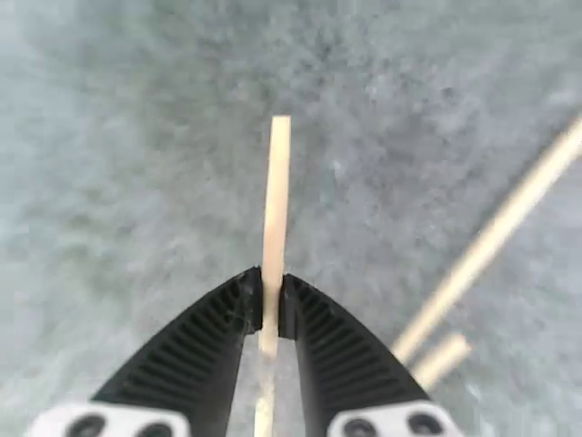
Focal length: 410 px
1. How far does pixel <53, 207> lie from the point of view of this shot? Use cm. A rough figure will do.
Estimated at 16 centimeters.
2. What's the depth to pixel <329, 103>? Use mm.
I'd estimate 133 millimeters.
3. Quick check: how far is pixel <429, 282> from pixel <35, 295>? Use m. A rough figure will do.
About 0.16 meters.
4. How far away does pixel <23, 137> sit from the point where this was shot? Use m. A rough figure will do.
That's 0.15 meters.
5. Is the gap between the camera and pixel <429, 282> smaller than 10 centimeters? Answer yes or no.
no
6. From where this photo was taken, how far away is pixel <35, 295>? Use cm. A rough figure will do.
Pixel <35, 295> sits about 18 centimeters away.
